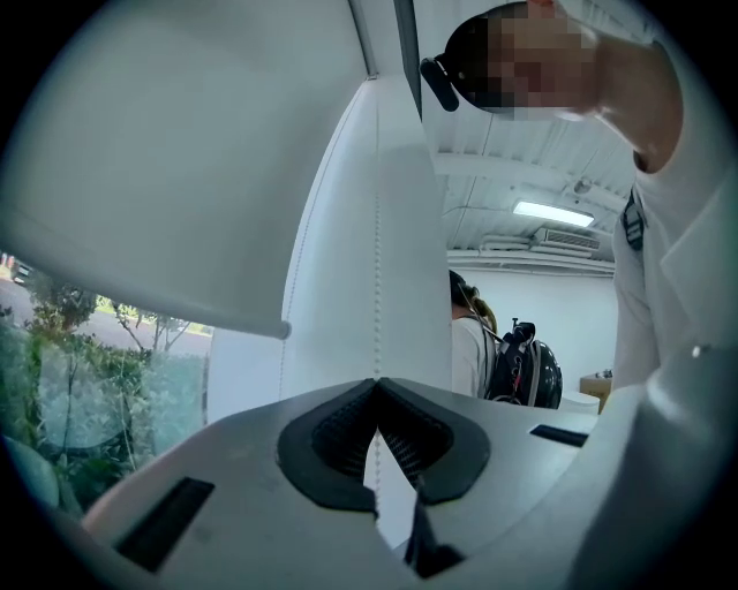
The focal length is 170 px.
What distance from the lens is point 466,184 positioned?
143.9cm

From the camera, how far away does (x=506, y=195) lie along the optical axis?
1.420m

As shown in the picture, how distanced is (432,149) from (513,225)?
153.1 centimetres

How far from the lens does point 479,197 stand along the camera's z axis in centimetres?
154.9

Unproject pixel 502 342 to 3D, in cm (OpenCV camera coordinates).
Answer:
(44.3, 16.1, 49.9)

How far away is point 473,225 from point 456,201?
517mm

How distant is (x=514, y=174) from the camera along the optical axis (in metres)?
1.087

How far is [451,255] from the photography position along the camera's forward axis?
220.0 cm

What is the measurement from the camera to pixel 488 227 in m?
1.950

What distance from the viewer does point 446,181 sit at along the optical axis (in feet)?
4.754

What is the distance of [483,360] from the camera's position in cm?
48.8

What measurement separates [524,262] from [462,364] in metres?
2.569

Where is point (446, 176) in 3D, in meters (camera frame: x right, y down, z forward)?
(0.722, -1.143, 1.402)

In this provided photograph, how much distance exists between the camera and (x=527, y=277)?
226.8 centimetres

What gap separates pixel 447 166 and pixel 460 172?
121 millimetres

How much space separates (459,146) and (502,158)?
1.387 feet

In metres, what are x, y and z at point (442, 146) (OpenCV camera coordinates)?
(0.580, -1.225, 1.110)
